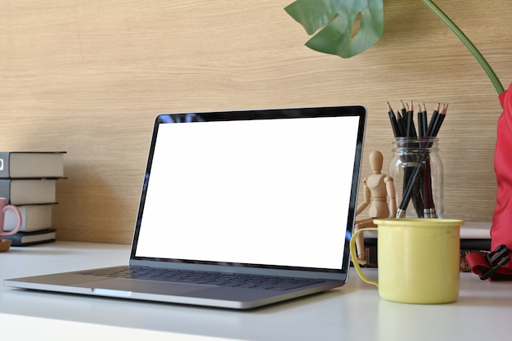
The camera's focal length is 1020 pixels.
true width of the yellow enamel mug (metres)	0.10
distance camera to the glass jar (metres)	1.41
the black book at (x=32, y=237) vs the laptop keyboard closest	laptop keyboard
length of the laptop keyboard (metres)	0.31
